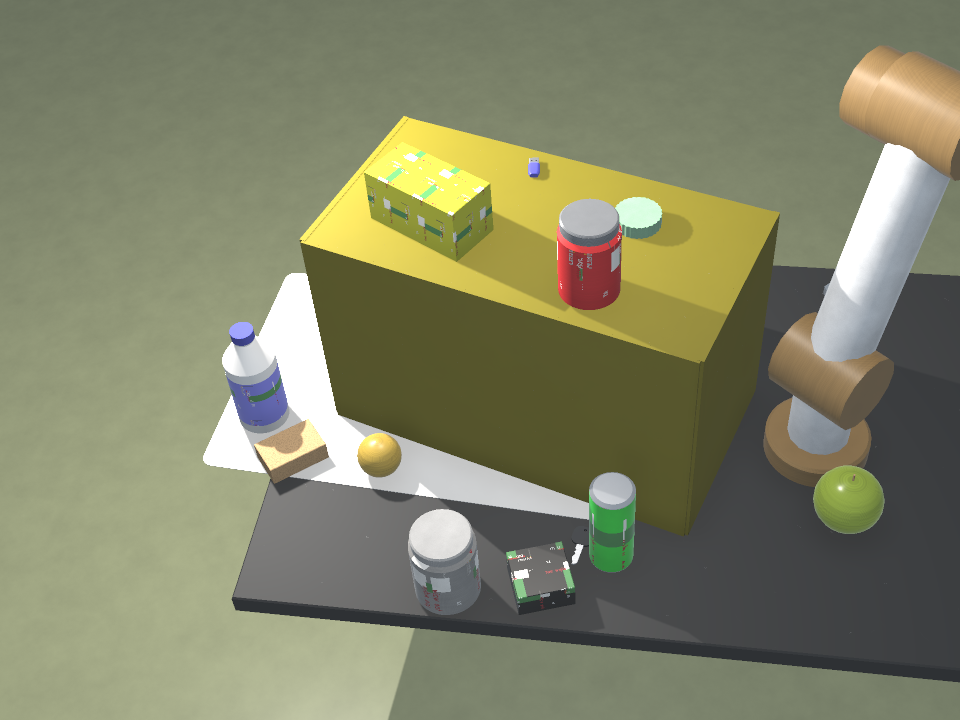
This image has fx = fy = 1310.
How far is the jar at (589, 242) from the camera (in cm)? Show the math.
Physical size ≈ 11.9 cm
Edge pixels: (589, 199), (589, 309)
Apparent size = 309 − 199 = 110 px
Depth = focal length × physical size ÷ apparent size = 1310 × 11.9 ÷ 110 = 141.7 cm
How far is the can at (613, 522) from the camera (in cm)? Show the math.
Physical size ≈ 5.1 cm
Edge pixels: (589, 522), (634, 522)
Apparent size = 634 − 589 = 45 px
Depth = focal length × physical size ÷ apparent size = 1310 × 5.1 ÷ 45 = 148.5 cm
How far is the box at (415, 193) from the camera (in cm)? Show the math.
Physical size ≈ 16.0 cm
Edge pixels: (367, 169), (491, 231)
Apparent size = √((491 − 367)² + (231 − 169)²) = 139 px
Depth = focal length × physical size ÷ apparent size = 1310 × 16.0 ÷ 139 = 150.8 cm
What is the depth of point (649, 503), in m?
1.586
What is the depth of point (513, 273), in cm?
148.4
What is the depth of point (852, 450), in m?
1.632
